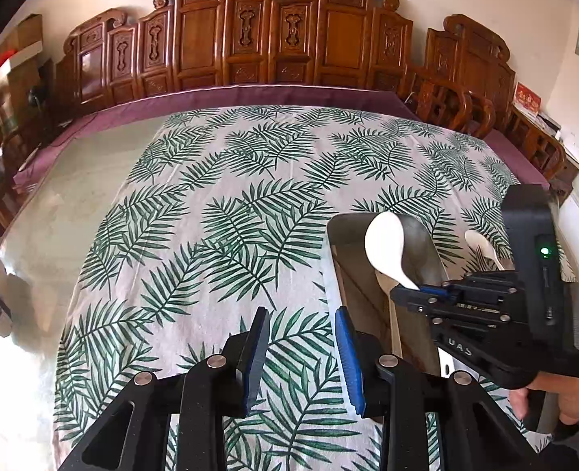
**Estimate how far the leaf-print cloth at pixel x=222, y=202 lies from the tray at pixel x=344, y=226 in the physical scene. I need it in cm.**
17.7 cm

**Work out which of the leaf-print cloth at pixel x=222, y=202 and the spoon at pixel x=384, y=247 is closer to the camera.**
The spoon

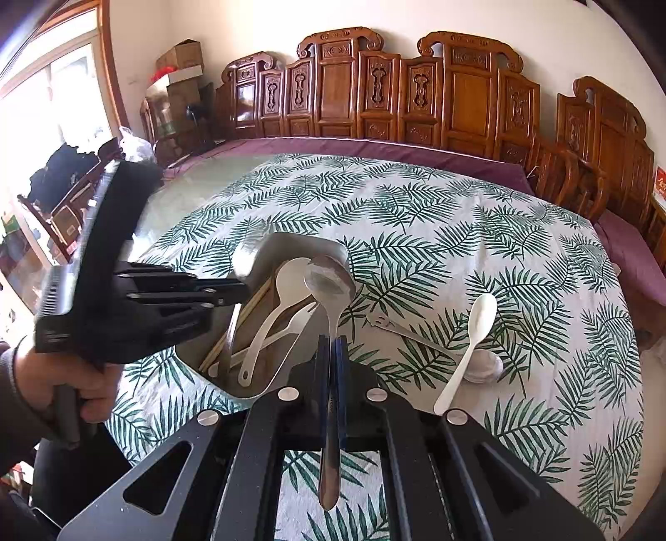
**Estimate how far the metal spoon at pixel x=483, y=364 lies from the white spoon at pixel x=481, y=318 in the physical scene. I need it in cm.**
5.9 cm

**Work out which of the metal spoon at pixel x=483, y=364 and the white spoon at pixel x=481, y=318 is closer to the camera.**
The metal spoon

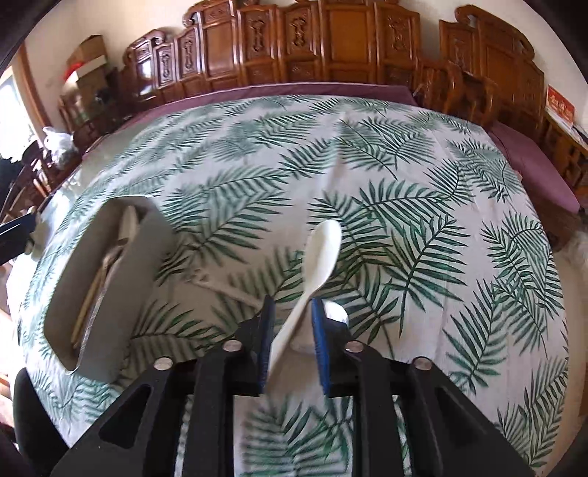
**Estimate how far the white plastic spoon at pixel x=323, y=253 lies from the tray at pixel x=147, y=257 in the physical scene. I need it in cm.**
17.4 cm

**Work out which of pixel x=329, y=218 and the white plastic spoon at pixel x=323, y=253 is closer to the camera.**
The white plastic spoon at pixel x=323, y=253

